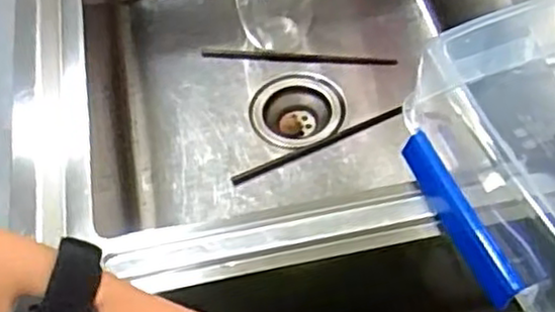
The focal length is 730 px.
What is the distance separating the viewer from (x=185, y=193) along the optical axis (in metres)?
0.798

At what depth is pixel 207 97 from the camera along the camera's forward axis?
0.882 meters

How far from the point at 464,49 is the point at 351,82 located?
26.7 cm

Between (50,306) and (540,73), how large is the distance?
0.464 m

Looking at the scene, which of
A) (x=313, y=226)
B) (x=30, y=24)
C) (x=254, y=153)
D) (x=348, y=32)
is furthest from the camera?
(x=348, y=32)

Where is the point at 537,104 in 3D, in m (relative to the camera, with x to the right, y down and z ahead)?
(0.224, -0.044, 0.629)

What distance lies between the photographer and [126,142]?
84.1 centimetres

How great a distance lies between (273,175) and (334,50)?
191 mm

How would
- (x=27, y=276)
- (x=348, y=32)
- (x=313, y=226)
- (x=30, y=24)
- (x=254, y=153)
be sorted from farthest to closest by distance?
(x=348, y=32), (x=254, y=153), (x=30, y=24), (x=313, y=226), (x=27, y=276)

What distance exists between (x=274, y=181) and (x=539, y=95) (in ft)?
0.978

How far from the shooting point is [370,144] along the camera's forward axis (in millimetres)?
822

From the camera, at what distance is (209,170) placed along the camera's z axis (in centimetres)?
82.2

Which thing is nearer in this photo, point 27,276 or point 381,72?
point 27,276

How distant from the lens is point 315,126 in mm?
859

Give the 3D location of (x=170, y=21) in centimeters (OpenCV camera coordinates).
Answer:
(-13.9, -17.5, 95.2)

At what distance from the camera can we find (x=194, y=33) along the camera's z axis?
93.8cm

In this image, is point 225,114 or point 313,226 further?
point 225,114

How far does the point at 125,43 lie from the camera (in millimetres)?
928

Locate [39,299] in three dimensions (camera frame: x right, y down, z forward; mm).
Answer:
(-102, 61, 310)

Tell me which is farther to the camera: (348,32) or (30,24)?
(348,32)

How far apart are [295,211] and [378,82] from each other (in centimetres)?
34.1

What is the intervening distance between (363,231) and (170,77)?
0.431 m

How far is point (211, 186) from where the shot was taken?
2.624 ft
